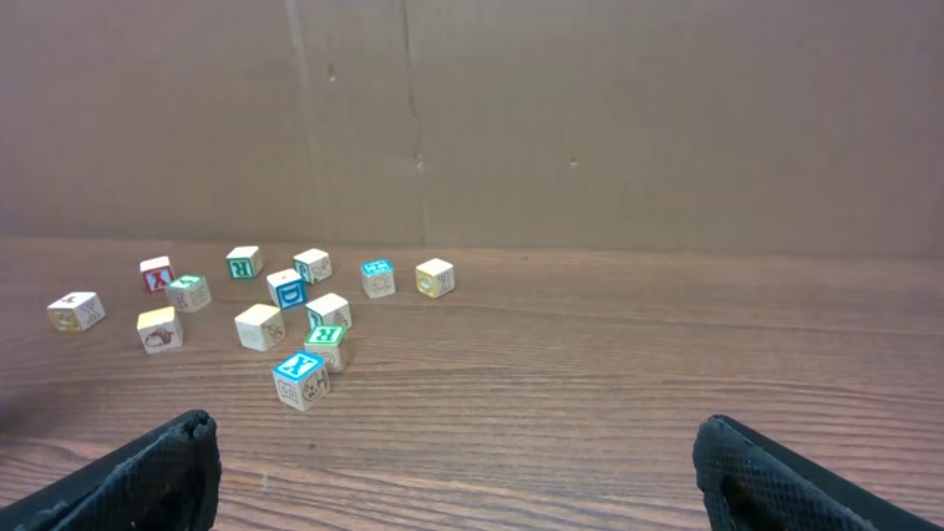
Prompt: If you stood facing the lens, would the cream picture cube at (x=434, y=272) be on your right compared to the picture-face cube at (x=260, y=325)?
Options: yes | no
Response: no

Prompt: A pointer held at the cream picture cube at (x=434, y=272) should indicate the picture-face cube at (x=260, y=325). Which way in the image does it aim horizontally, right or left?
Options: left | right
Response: left

